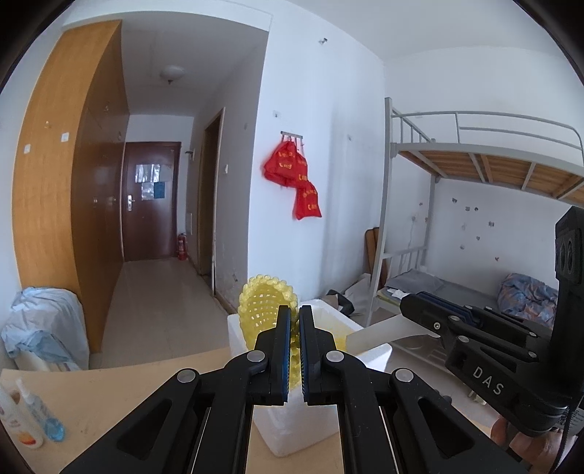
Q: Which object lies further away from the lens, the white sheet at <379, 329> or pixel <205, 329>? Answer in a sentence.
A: It's pixel <205, 329>.
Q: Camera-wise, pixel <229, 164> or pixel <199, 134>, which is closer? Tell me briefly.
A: Pixel <229, 164>, it seems.
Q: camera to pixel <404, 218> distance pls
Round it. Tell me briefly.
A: Depth: 2.2m.
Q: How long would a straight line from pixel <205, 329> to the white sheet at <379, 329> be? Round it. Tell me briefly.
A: 1.8m
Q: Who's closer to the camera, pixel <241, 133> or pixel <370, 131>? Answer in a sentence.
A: Pixel <241, 133> is closer to the camera.
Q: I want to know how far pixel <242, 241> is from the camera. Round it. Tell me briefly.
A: 1.6m, roughly.
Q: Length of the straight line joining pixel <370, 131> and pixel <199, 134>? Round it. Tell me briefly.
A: Around 2.3m, point to point.
